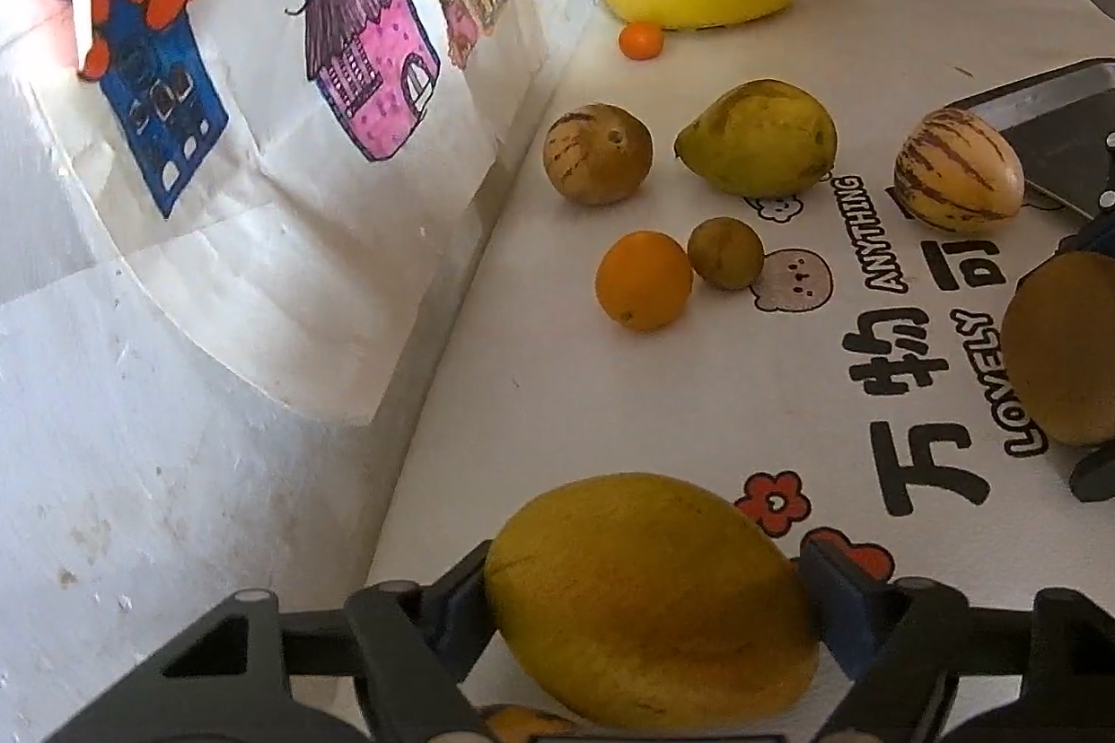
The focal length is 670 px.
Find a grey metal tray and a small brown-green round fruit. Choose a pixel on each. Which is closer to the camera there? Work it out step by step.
Grey metal tray: pixel (1091, 123), depth ~ 29.3 cm
Small brown-green round fruit: pixel (724, 254), depth ~ 23.7 cm
Compare the depths: 23.7 < 29.3
Closer to the camera: small brown-green round fruit
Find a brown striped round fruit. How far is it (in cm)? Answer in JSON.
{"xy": [596, 153], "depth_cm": 28.4}
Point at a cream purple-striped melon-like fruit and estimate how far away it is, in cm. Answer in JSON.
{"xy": [960, 177], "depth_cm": 21.9}
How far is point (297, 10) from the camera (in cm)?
15.9
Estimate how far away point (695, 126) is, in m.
0.28
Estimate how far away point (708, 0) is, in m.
0.43
